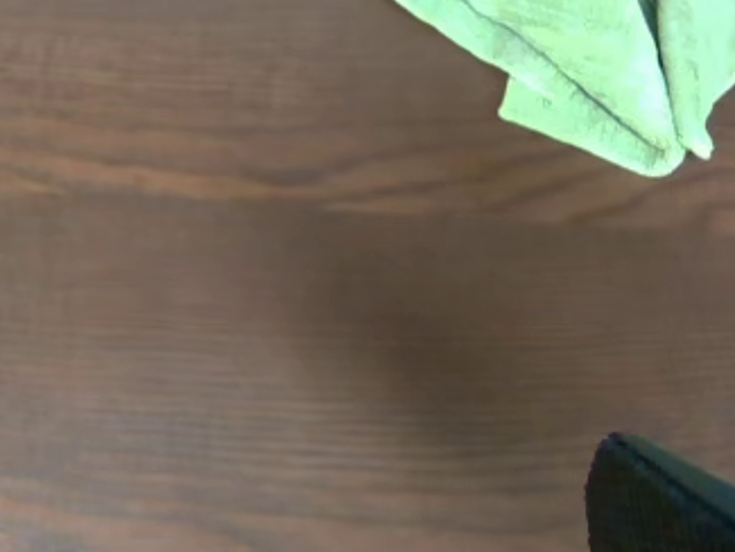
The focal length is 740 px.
Input: i need the depth for the surface at (163, 73)
Measure in mm.
Output: It's roughly 429 millimeters from the lens.
Input: What's the depth to the surface at (419, 243), in mm?
Output: The depth is 418 millimeters.
Input: Distance of the surface at (514, 324) from the lens, in mm?
Output: About 410 millimeters.
Input: How far does the camera sit from the surface at (722, 365), in mm?
Output: The depth is 426 millimeters.
Input: What is the depth value of the surface at (604, 514), in mm?
Output: Around 102 millimeters.
